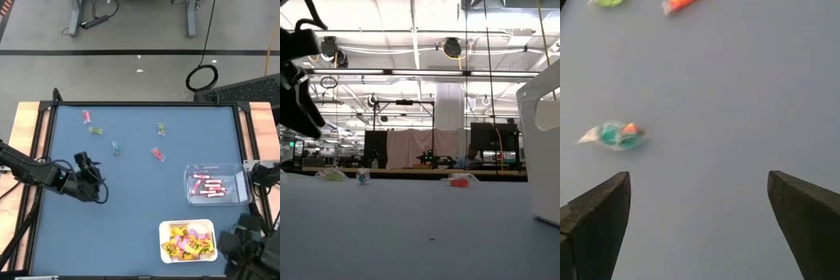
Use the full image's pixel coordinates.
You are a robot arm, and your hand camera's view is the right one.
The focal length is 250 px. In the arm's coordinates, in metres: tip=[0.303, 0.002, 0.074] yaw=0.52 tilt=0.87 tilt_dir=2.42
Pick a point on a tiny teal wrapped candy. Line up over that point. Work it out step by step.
Tiny teal wrapped candy: at (612, 135)
Going straight down, the gripper lands at: (731, 218)
Offset right in the picture ≈ -0.098 m
Offset up in the picture ≈ 0.077 m
Picture right, in the arm's axes = (cos(yaw), sin(yaw)) = (cos(0.52), sin(0.52)) = (0.868, 0.497)
Picture up, in the arm's axes = (-sin(yaw), cos(yaw)) = (-0.497, 0.868)
Move = offset right · picture right + offset up · picture up = -0.098 · (0.868, 0.497) + 0.077 · (-0.497, 0.868) = (-0.123, 0.018) m
Target = tip + move = (0.303, 0.002) + (-0.123, 0.018) = (0.180, 0.020) m
Length of the move = √((-0.123)² + 0.018²) = 0.124 m
Lined up before moving (within 0.02 m)? 0.124 ≥ 0.02, so no
